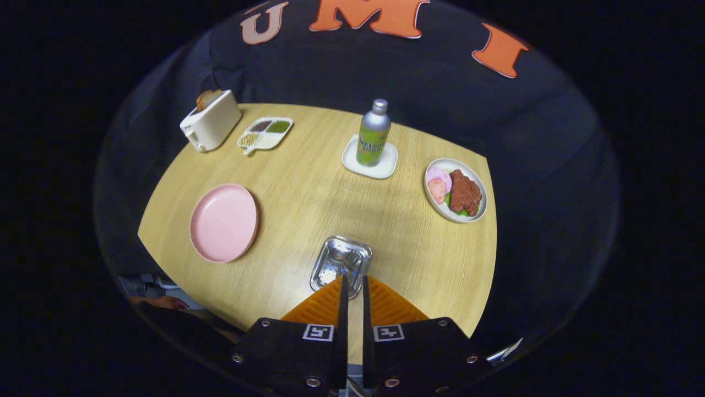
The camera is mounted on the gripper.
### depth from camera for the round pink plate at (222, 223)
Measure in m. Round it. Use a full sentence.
Along the camera's viewing axis, the round pink plate at (222, 223) is 0.34 m out.

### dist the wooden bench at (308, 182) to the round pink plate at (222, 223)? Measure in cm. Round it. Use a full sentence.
The real-world distance between the wooden bench at (308, 182) and the round pink plate at (222, 223) is approximately 24 cm.

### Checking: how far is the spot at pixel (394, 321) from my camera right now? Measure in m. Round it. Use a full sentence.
Along the camera's viewing axis, the spot at pixel (394, 321) is 0.08 m out.

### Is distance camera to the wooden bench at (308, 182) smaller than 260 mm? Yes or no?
No.

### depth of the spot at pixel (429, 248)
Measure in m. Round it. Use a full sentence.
Along the camera's viewing axis, the spot at pixel (429, 248) is 0.35 m out.

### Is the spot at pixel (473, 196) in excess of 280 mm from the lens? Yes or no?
Yes.

